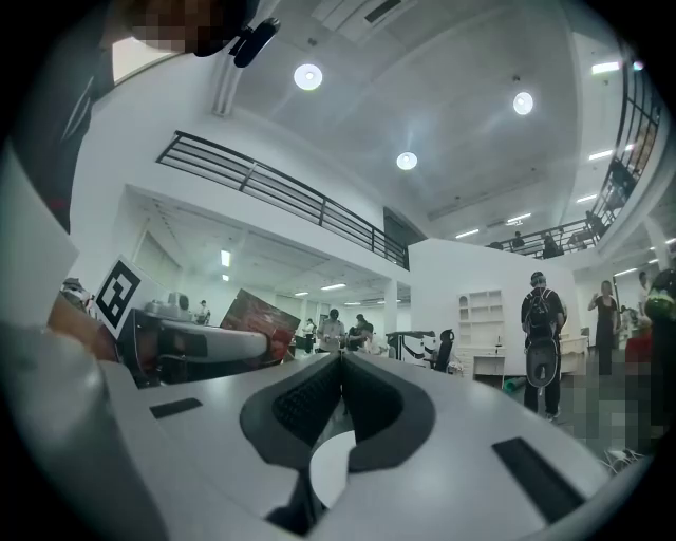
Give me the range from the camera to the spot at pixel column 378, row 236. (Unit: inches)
That's 189.8 inches.
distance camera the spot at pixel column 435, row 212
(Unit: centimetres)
The spot at pixel column 435, row 212 sits about 704.5 centimetres away.
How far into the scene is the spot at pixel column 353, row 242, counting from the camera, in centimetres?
It's about 380.2 centimetres away.
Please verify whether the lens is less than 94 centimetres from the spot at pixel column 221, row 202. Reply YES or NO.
NO.
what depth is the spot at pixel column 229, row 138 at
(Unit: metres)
Around 2.695 metres.
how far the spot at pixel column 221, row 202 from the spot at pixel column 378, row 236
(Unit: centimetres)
Around 417.1 centimetres.
